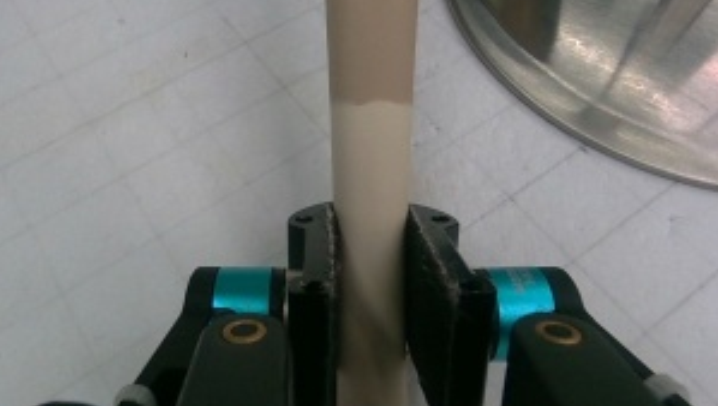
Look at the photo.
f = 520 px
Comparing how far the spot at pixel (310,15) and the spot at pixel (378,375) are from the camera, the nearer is the spot at pixel (378,375).
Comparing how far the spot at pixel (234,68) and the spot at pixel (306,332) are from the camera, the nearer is the spot at pixel (306,332).
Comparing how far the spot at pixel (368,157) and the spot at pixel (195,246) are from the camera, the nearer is the spot at pixel (368,157).
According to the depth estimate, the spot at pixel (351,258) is 87 millimeters from the camera.
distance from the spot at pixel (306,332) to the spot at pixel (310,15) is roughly 110 millimeters
